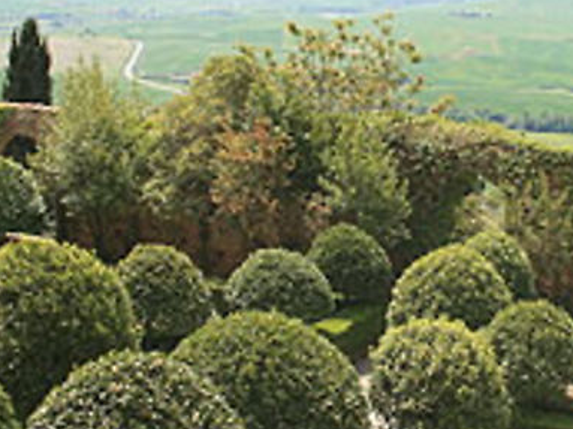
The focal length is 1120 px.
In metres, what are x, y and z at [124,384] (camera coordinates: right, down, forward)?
(-1.30, 1.40, 9.59)

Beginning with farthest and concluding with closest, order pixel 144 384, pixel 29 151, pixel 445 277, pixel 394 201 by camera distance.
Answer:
pixel 29 151 > pixel 394 201 > pixel 445 277 > pixel 144 384

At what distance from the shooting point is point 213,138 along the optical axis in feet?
68.5

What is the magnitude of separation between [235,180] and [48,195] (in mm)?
4482

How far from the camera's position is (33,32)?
26.5 metres

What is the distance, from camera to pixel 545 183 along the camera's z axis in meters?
19.8

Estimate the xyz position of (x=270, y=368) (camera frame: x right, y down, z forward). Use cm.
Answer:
(-14, 147, 1092)

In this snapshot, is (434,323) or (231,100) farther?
(231,100)

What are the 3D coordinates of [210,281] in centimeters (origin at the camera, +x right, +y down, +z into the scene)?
(-122, 111, 1898)

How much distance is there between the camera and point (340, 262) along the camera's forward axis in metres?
18.0

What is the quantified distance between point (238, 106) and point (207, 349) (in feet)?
34.1

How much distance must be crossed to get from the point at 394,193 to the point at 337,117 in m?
2.24

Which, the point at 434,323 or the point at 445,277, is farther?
the point at 445,277

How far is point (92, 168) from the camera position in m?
21.3

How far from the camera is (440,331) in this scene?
12451mm

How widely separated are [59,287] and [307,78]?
997 cm

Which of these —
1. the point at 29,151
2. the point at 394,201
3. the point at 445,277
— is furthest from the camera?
the point at 29,151

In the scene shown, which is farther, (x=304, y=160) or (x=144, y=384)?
(x=304, y=160)

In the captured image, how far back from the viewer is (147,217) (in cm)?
2260

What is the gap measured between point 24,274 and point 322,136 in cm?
927

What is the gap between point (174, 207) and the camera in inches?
821

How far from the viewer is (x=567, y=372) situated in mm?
13653

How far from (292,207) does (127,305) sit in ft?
25.9
